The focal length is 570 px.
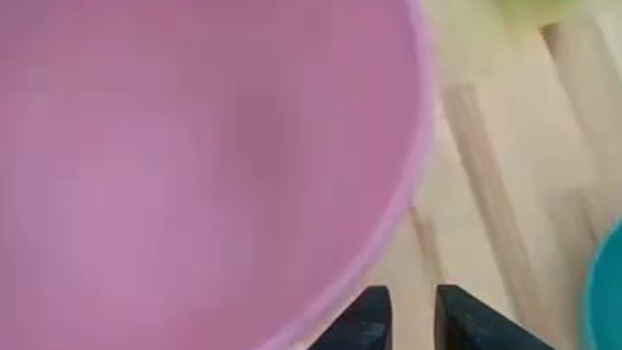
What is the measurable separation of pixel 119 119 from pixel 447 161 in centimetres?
27.5

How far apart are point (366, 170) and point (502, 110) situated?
0.305m

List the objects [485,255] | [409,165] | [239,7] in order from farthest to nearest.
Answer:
[485,255] > [239,7] > [409,165]

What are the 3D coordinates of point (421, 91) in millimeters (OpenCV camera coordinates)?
(24, -18, 122)

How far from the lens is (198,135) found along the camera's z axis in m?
0.179

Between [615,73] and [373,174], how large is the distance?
365 millimetres

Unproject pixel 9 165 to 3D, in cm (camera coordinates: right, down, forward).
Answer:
(-8.6, -0.2, 17.3)

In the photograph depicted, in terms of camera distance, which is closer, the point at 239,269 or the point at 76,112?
the point at 239,269

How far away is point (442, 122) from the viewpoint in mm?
417

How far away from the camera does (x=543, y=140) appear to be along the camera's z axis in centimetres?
40.9

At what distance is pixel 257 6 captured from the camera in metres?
0.177

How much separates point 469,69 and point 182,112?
0.301 m

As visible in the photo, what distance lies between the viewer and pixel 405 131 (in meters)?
0.129

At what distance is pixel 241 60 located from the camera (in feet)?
0.594

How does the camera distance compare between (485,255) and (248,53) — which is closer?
(248,53)

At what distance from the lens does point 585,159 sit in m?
0.402

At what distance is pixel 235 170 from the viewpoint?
172 millimetres

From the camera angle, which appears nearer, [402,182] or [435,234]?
[402,182]

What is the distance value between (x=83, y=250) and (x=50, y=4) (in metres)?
0.073

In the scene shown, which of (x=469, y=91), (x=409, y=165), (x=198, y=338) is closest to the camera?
(x=409, y=165)

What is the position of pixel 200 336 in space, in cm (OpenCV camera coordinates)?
(-2.8, 4.1, 14.6)

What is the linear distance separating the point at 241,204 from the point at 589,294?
0.229m

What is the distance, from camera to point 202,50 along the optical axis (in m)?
0.184
